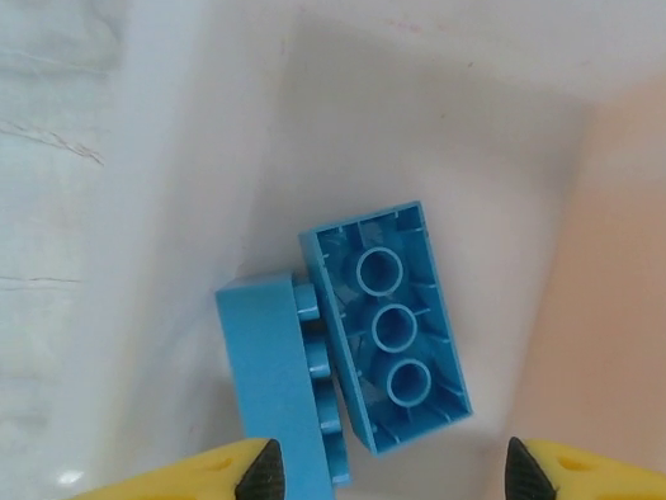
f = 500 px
- In the photo, does the white bin near <614, 225> lie right or left of the small blue block near <371, 263>?
- Right
- is the small blue block near <371, 263> more than 20 mm across
- Yes
